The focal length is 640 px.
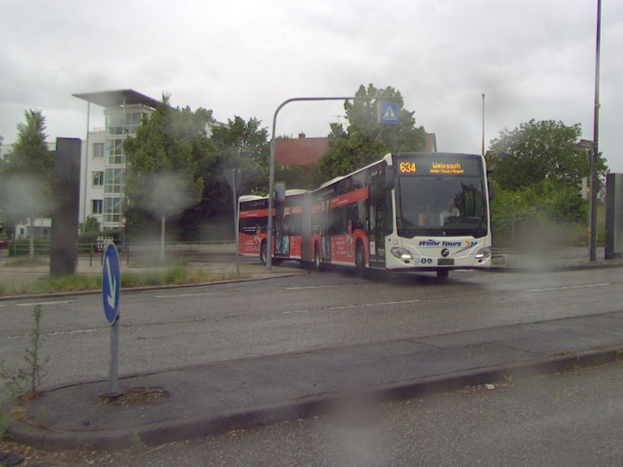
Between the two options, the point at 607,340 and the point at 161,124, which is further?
the point at 161,124

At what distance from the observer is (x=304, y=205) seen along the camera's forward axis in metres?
24.8

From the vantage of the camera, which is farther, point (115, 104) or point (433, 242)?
point (115, 104)

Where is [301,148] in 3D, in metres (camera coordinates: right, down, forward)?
(-1.15, -9.06, 70.67)

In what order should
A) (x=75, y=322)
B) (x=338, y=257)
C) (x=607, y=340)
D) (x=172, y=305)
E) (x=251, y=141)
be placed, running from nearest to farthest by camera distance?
(x=607, y=340), (x=75, y=322), (x=172, y=305), (x=338, y=257), (x=251, y=141)

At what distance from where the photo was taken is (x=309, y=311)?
32.1ft

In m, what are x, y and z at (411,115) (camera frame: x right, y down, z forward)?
(7.45, -8.49, 47.74)

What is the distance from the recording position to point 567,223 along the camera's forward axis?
1750 inches

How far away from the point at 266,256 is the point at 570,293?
13.9 metres

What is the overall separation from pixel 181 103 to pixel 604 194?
122ft

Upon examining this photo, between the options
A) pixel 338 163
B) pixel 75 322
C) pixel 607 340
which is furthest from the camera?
pixel 338 163

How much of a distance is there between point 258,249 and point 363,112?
1959 cm

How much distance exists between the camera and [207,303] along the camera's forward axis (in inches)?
418

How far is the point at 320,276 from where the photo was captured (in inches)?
607

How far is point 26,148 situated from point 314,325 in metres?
28.0

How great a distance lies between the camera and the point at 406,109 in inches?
1832

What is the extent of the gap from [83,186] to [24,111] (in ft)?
125

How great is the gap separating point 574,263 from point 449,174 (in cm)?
717

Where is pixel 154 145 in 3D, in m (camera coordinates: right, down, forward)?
(-7.17, -3.86, 28.55)

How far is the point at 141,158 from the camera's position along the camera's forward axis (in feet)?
94.2

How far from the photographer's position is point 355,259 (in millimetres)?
17818

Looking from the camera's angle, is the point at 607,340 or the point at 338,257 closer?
the point at 607,340

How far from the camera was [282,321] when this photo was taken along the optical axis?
871cm
